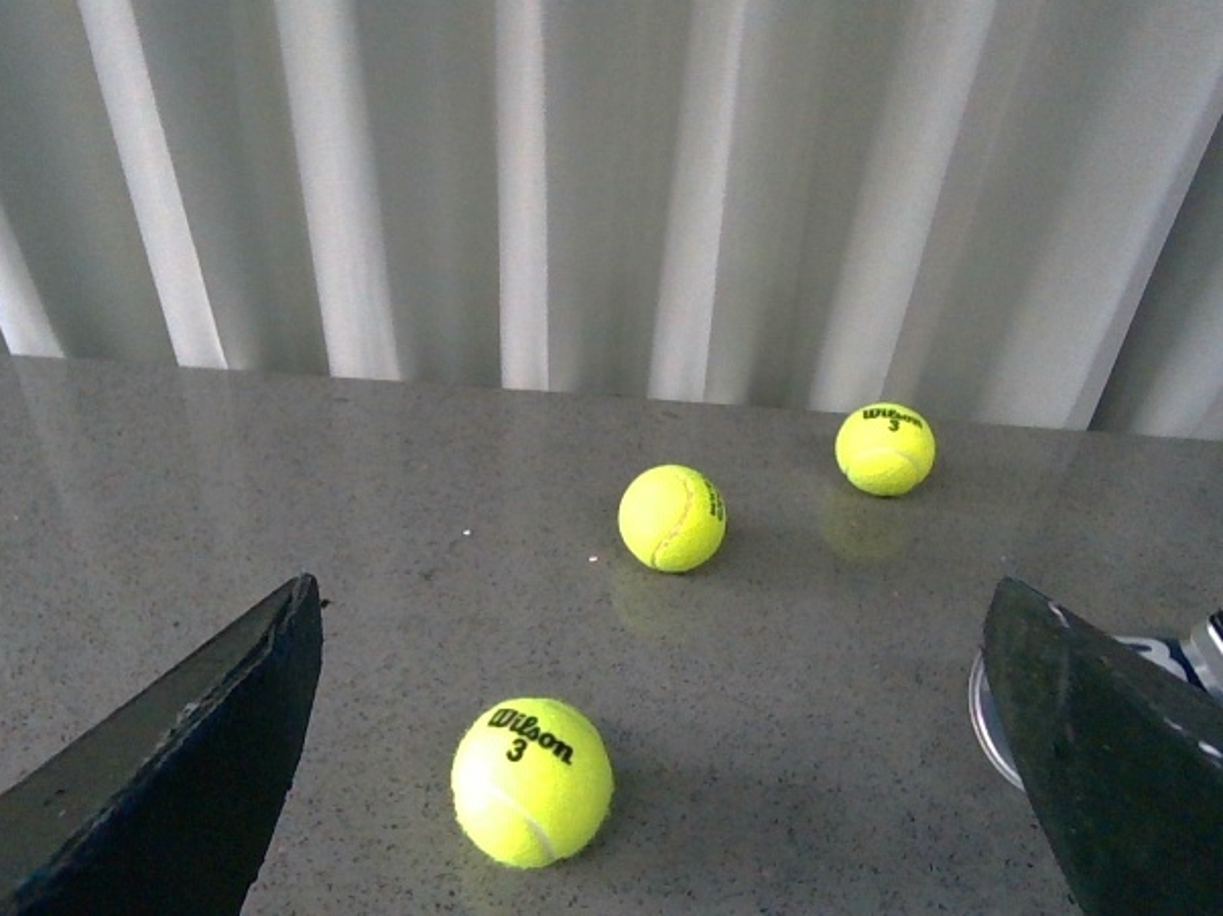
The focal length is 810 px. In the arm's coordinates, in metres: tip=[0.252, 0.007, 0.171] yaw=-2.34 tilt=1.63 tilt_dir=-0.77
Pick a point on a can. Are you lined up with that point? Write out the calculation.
Can: at (1193, 657)
Where the gripper would land, going straight down: below the picture
Gap right in the picture: about 0.267 m
Gap up in the picture: about 0.187 m
Picture right, in the arm's axes = (cos(yaw), sin(yaw)) = (cos(-2.34), sin(-2.34)) = (-0.696, -0.718)
Picture up, in the arm's axes = (-sin(yaw), cos(yaw)) = (0.718, -0.696)
Move = gap right * picture right + gap up * picture up = 0.267 * (-0.696, -0.718) + 0.187 * (0.718, -0.696) = (-0.052, -0.322) m
New position = tip + move = (0.252, 0.007) + (-0.052, -0.322) = (0.200, -0.315) m
Distance to move = sqrt((-0.052)^2 + (-0.322)^2) = 0.326 m
Lined up (within 0.02 m)? 0.326 >= 0.02, so no
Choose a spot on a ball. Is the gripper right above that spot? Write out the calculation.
Ball: at (529, 772)
Where the gripper would land, going straight down: below the picture
Gap right in the picture: about -0.020 m
Gap up in the picture: about 0.150 m
Picture right, in the arm's axes = (cos(yaw), sin(yaw)) = (cos(-2.34), sin(-2.34)) = (-0.696, -0.718)
Picture up, in the arm's axes = (-sin(yaw), cos(yaw)) = (0.718, -0.696)
Move = gap right * picture right + gap up * picture up = -0.020 * (-0.696, -0.718) + 0.150 * (0.718, -0.696) = (0.122, -0.090) m
New position = tip + move = (0.252, 0.007) + (0.122, -0.090) = (0.374, -0.083) m
Distance to move = sqrt(0.122^2 + (-0.090)^2) = 0.152 m
Lined up (within 0.02 m)? 0.152 >= 0.02, so no
